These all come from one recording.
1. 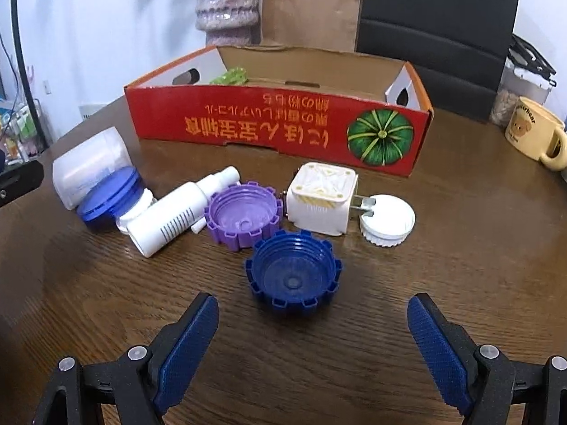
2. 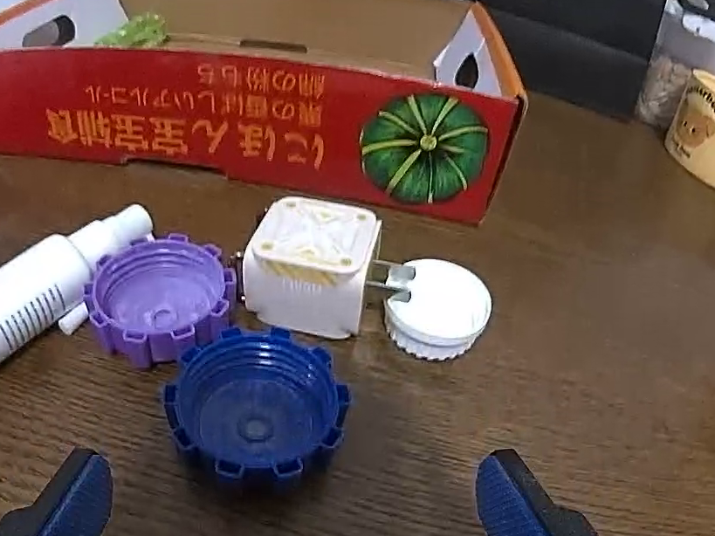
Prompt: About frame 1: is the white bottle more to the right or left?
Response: left

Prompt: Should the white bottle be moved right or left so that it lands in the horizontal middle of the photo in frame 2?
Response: right

